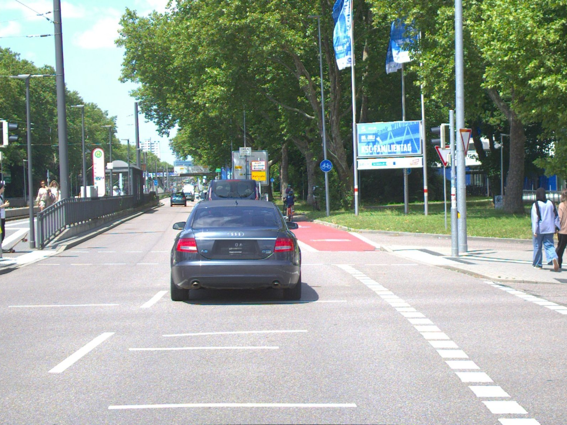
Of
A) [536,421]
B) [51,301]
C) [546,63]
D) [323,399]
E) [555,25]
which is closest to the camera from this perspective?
[536,421]

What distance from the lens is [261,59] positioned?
216 ft

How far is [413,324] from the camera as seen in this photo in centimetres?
1387

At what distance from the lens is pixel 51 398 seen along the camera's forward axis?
8835mm

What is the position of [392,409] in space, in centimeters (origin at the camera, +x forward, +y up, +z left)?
(848, -137, -76)

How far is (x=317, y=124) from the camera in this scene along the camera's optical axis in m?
74.8

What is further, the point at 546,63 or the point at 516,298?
the point at 546,63

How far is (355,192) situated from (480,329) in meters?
53.3

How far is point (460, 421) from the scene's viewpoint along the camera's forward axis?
8.01m

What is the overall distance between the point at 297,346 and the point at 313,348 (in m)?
0.33

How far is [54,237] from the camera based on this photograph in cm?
3342

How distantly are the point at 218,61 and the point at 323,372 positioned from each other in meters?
58.8

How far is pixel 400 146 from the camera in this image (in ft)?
181

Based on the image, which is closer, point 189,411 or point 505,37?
point 189,411

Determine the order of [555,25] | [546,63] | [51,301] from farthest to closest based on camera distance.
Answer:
1. [555,25]
2. [546,63]
3. [51,301]

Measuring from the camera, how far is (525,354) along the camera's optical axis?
11362mm

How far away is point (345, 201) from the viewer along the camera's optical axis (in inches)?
2611

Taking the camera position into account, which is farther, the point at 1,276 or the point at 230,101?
the point at 230,101

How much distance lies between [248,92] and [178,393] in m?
56.4

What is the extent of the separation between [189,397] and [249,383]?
2.52 feet

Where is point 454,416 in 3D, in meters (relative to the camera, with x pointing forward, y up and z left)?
(8.19, -1.37, -1.15)

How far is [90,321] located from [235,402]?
5.66m

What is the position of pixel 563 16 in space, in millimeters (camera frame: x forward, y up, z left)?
(38323, 6148, -8871)
